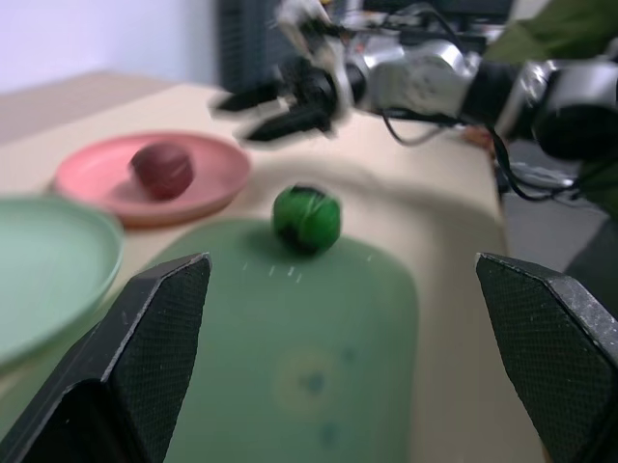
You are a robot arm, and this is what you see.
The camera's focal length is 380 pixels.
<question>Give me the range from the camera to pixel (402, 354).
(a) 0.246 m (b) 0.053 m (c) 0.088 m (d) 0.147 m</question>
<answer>a</answer>
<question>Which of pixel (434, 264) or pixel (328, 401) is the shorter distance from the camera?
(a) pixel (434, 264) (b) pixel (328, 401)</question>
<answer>b</answer>
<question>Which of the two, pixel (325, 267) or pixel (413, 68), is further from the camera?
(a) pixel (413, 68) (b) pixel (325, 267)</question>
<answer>a</answer>
